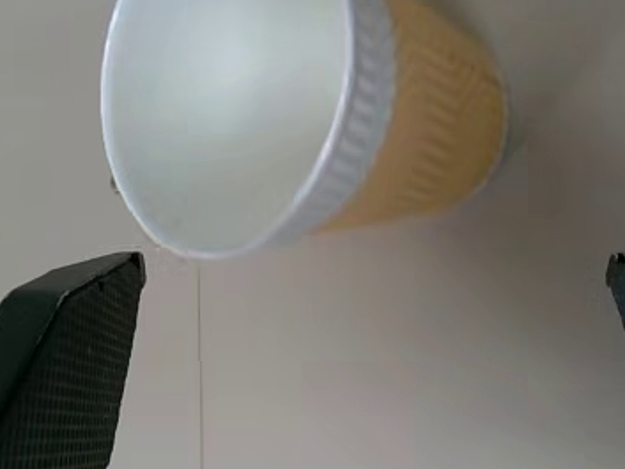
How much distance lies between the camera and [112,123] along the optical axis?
0.164m

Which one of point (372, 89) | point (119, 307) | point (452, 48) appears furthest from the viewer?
point (452, 48)

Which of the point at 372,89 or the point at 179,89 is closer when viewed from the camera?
the point at 372,89

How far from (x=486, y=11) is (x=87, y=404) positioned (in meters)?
0.161

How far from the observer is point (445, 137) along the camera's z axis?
162 mm

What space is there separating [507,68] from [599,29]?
0.026 meters

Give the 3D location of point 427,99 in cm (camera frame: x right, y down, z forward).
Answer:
(2.4, -2.9, 14.8)

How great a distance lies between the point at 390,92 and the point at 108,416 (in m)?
0.079

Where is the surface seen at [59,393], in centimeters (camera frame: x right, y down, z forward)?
(-2.6, 1.6, 7.1)

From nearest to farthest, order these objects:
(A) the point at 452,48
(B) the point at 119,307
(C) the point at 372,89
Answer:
(B) the point at 119,307, (C) the point at 372,89, (A) the point at 452,48

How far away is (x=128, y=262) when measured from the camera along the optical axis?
96 mm

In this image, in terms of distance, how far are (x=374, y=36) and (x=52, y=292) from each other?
0.076 metres

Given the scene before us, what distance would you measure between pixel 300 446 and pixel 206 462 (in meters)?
0.051

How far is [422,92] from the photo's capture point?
0.476ft

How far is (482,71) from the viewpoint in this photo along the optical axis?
0.179 meters

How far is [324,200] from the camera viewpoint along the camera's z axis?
13.7cm

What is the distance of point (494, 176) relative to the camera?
19.4 centimetres

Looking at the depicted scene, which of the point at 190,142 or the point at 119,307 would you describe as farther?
the point at 190,142

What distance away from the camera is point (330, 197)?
138 mm

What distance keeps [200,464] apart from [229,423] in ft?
0.084

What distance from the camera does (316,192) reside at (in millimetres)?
131

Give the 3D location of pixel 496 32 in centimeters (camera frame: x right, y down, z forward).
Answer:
(5.1, -5.6, 19.4)

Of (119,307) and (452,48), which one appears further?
(452,48)
